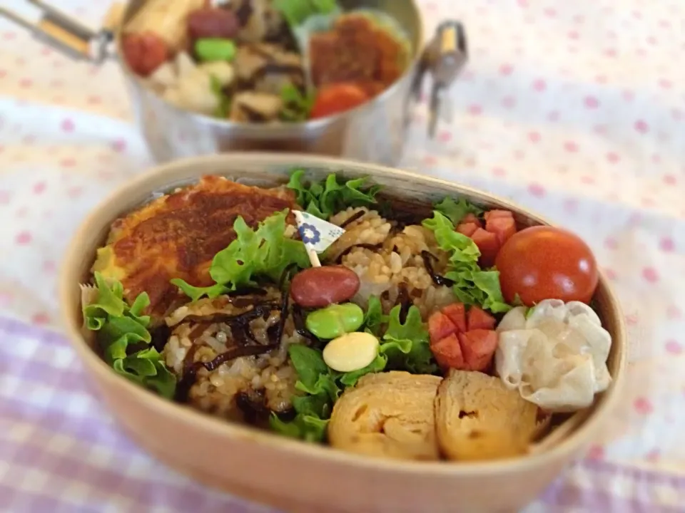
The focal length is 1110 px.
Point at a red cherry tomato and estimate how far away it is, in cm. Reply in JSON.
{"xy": [546, 266], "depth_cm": 31.5}
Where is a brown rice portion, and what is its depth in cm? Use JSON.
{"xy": [390, 260], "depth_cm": 33.0}
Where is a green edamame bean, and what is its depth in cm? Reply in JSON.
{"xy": [335, 320], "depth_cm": 31.5}
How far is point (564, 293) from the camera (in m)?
0.314
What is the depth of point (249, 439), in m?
0.284
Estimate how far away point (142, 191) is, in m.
0.351
